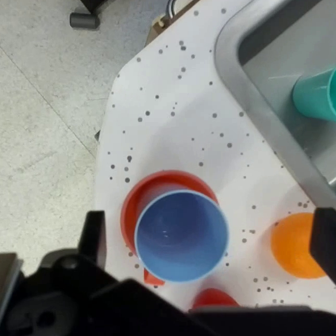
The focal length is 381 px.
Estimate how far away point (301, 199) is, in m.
0.267
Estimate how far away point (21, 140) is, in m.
0.788
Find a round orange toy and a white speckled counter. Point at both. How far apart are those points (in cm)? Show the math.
Round orange toy: at (294, 246), depth ≈ 24.0 cm
White speckled counter: at (177, 123), depth ≈ 25.7 cm
Gap in the image plane ≈ 10.8 cm
Depth gap = 25.7 - 24.0 = 1.7 cm
Total distance = sqrt(gap in the image plane^2 + depth gap^2) = sqrt(10.8^2 + 1.7^2) = 10.9 cm
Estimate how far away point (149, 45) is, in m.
0.248
